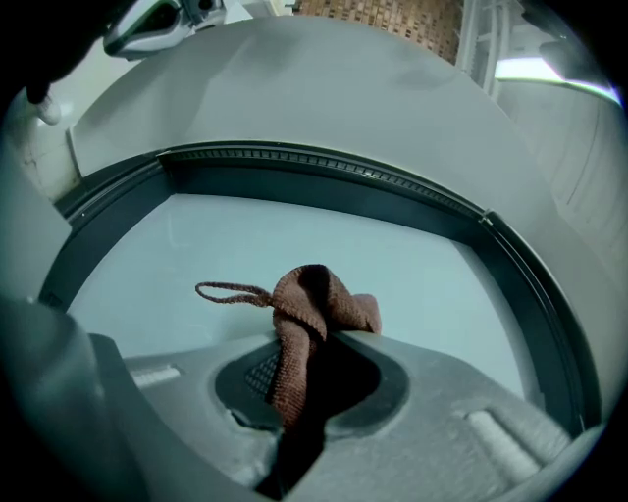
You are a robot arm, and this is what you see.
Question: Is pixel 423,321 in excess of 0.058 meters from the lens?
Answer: Yep

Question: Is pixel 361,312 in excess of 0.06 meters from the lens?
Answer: Yep

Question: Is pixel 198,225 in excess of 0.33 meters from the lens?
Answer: Nope

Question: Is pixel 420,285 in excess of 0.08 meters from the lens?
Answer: Yep

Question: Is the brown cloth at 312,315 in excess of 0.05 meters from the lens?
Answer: Yep

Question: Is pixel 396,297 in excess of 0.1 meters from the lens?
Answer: Yep

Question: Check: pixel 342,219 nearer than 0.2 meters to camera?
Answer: Nope

